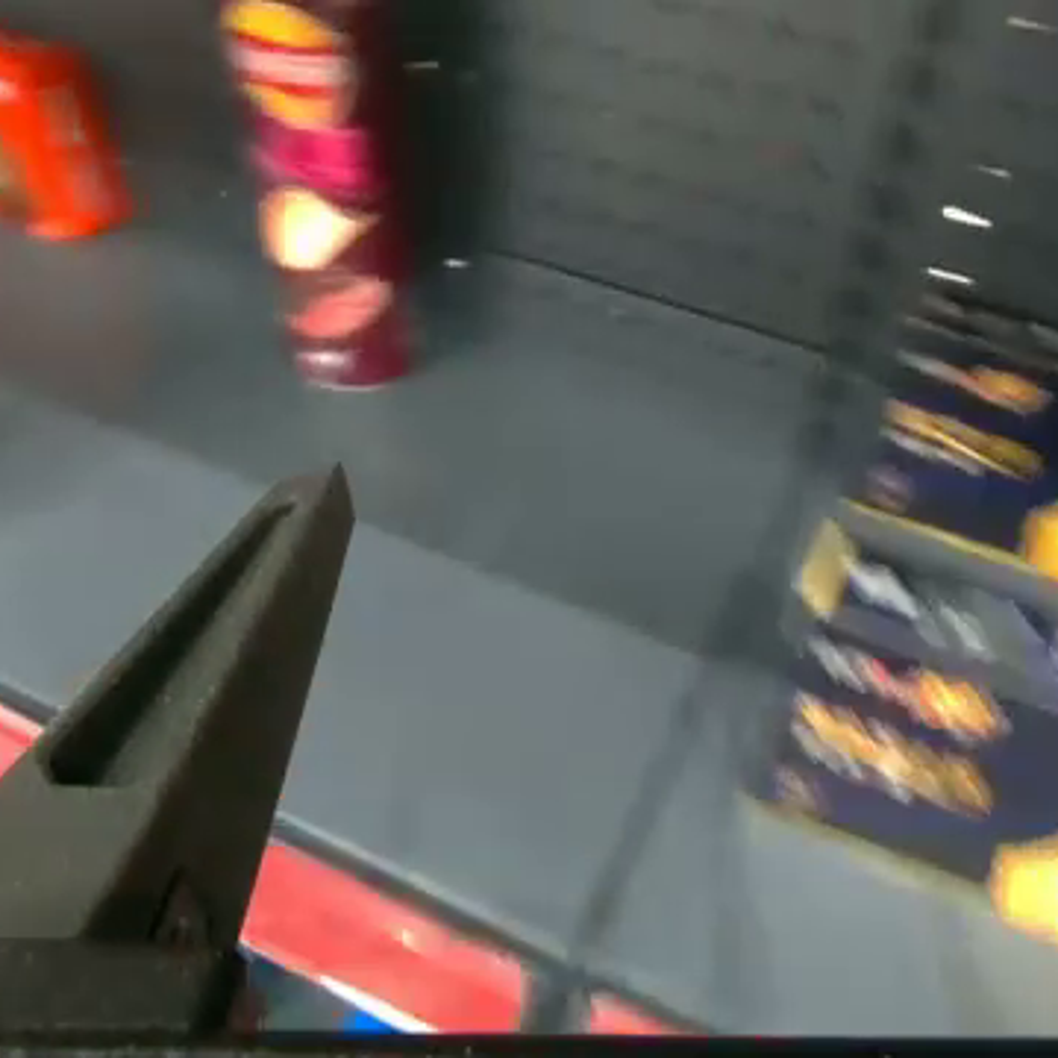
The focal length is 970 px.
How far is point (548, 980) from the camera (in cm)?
30.3
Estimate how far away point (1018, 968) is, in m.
0.319
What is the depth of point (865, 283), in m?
0.443
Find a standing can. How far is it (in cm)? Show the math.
Pixel: (324, 192)
Edges: (261, 198), (401, 182)
Size in the image = sqrt((401 - 261)^2 + (198 - 182)^2) = 141 px
True size ≈ 6.1 cm
Distance = focal length * true size / size in the image = 970 * 6.1 / 141 = 42.0 cm
